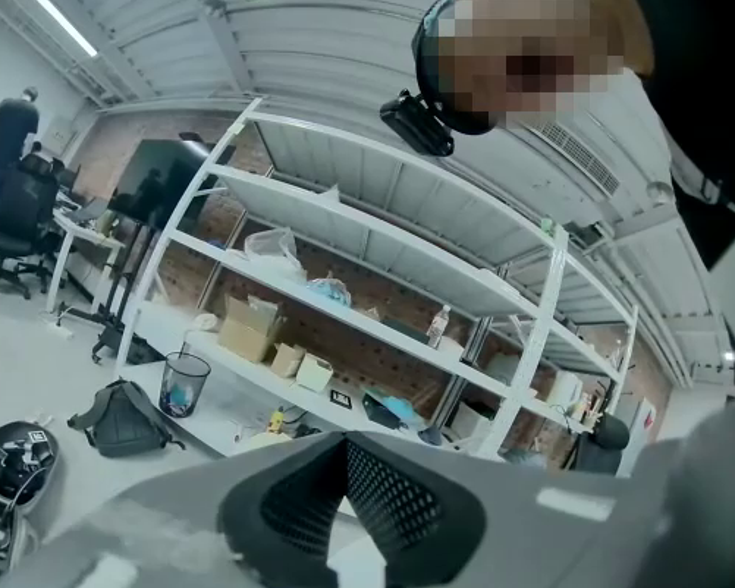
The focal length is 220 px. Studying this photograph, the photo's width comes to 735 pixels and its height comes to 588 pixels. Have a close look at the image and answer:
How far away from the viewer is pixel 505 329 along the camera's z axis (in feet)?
4.741

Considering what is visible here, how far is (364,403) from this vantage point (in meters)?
1.056

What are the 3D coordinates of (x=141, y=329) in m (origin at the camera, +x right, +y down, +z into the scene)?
(-1.891, 0.253, 1.285)

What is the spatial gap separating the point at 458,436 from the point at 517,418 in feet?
2.056

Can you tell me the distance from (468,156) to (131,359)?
287.1 cm

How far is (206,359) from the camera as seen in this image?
4.240 feet

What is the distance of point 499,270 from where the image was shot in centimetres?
158.6

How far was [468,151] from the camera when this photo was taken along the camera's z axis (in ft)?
4.859

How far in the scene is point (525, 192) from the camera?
60.80 inches

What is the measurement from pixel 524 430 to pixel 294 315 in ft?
6.858

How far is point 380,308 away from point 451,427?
1.038 m

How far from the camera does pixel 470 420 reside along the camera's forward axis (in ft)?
4.164

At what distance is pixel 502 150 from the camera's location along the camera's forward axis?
133.0cm

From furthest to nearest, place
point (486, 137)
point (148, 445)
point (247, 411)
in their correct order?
point (486, 137) → point (247, 411) → point (148, 445)

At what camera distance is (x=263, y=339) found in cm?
88.3

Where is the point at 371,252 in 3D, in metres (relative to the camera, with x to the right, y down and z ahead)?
(0.029, -0.245, 1.324)

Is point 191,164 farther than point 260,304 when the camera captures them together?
Yes

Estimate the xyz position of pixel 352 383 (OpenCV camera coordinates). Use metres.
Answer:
(-0.091, 0.614, 1.439)

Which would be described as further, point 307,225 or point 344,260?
point 344,260

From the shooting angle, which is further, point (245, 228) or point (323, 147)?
point (245, 228)

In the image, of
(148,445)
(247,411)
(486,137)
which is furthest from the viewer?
(486,137)

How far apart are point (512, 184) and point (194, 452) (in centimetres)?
271.5

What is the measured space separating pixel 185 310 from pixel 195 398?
22.98 inches
